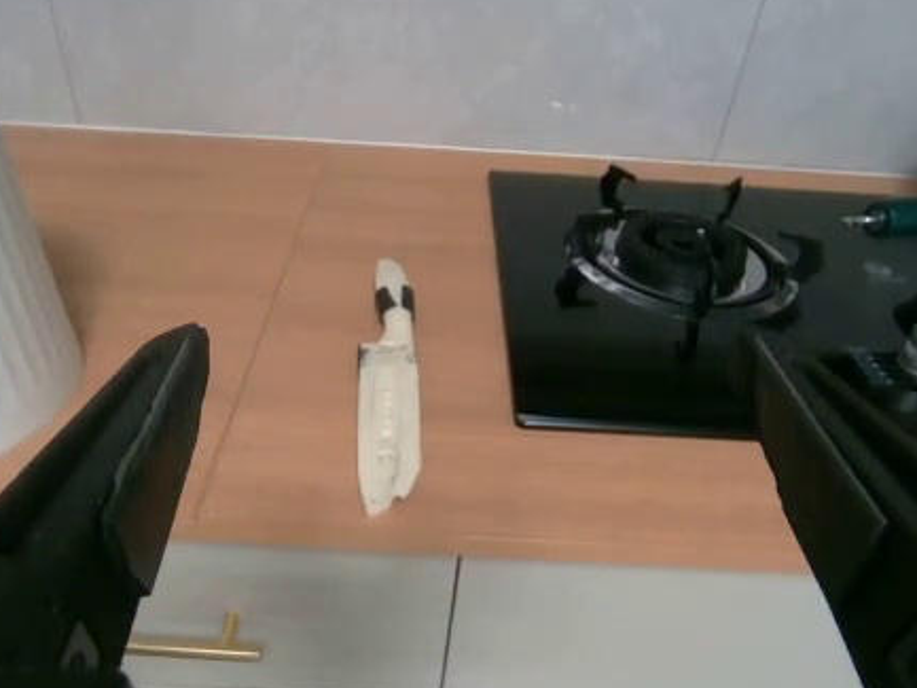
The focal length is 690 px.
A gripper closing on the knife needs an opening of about 1.5 in.
